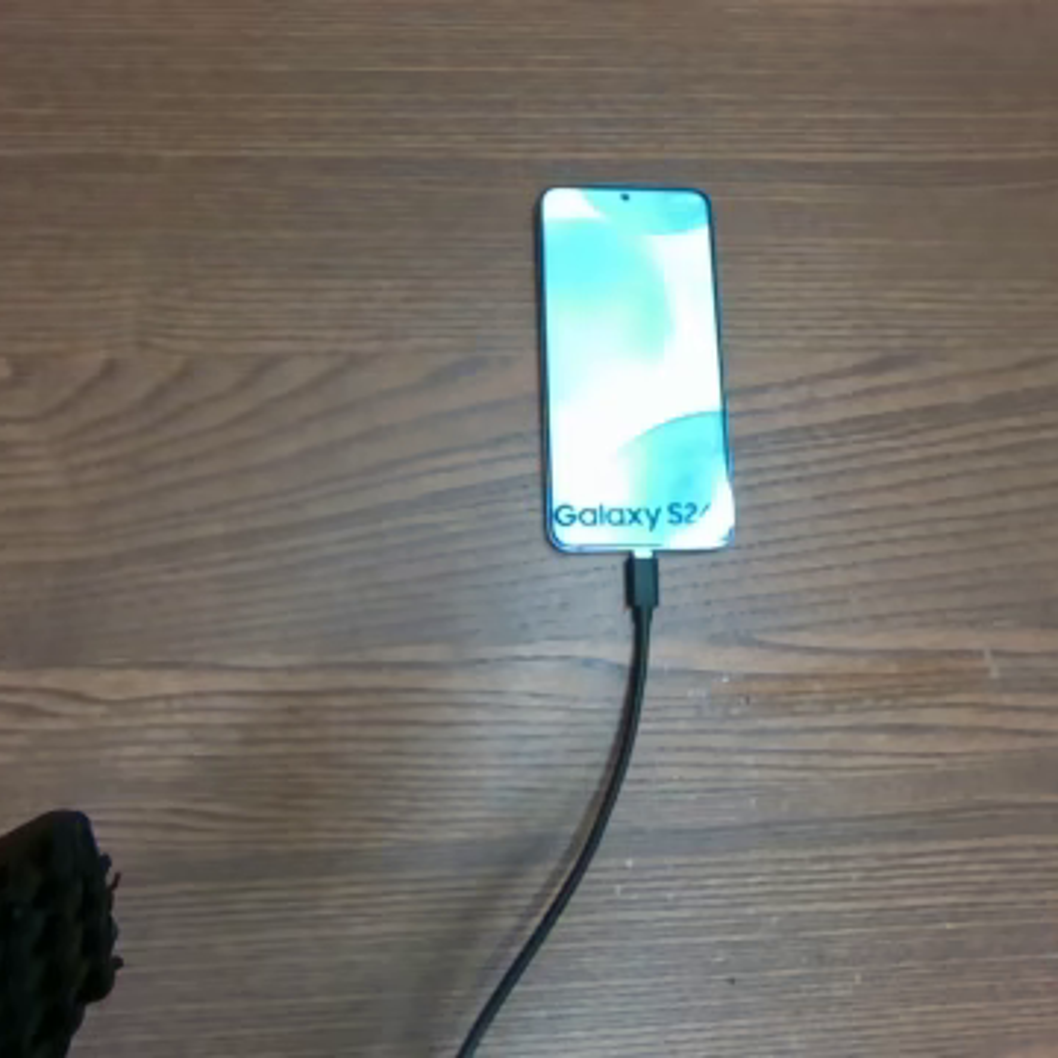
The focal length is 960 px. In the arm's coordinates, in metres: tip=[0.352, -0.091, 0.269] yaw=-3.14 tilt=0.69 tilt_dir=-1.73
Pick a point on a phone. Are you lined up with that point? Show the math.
Phone: at (639, 459)
Where the gripper would land if lowered vertically: (468, 778)
Offset right in the picture: about 0.064 m
Offset up in the picture: about 0.126 m
Picture right, in the arm's axes = (cos(yaw), sin(yaw)) = (cos(-3.14), sin(-3.14)) = (-1.000, -0.002)
Picture up, in the arm's axes = (-sin(yaw), cos(yaw)) = (0.002, -1.000)
Move = offset right * picture right + offset up * picture up = 0.064 * (-1.000, -0.002) + 0.126 * (0.002, -1.000) = (-0.064, -0.126) m
Goal = tip + move = (0.352, -0.091) + (-0.064, -0.126) = (0.288, -0.217) m
Length of the move = sqrt((-0.064)^2 + (-0.126)^2) = 0.141 m
Lined up (within 0.02 m)? 0.141 >= 0.02, so no
